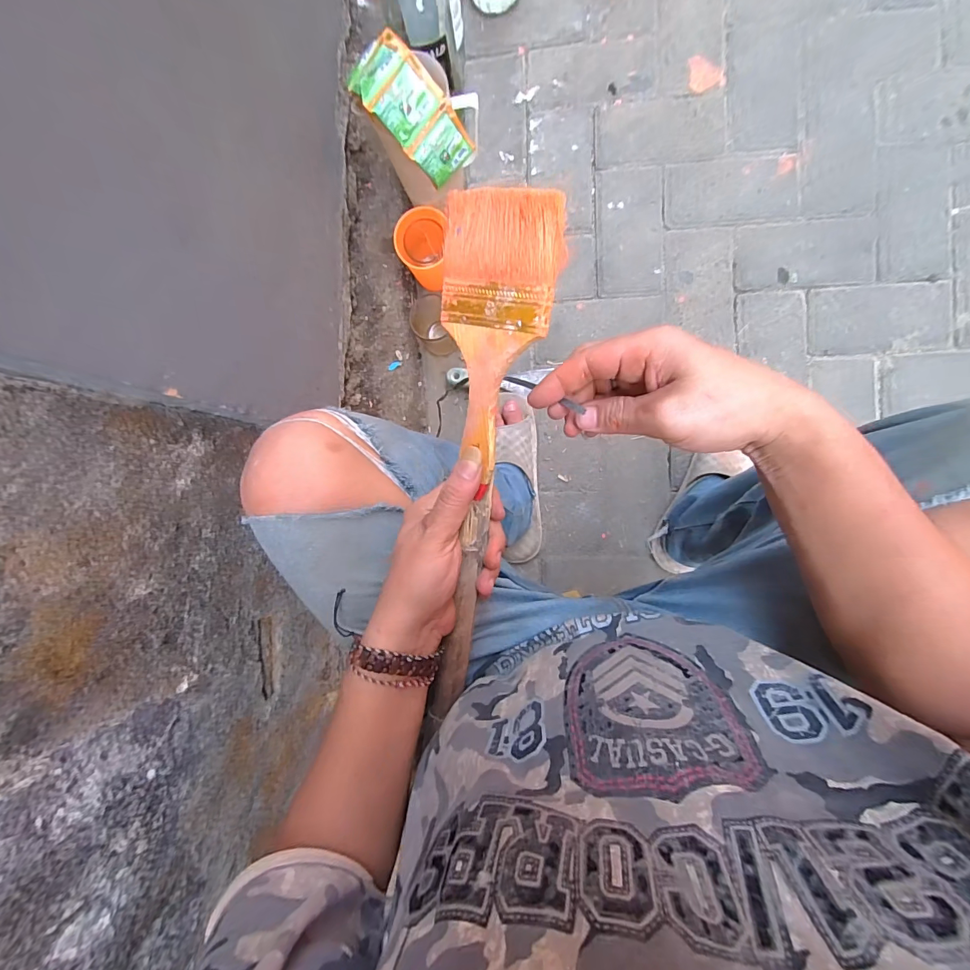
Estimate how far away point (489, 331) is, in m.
0.269
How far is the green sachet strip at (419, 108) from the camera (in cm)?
55.8
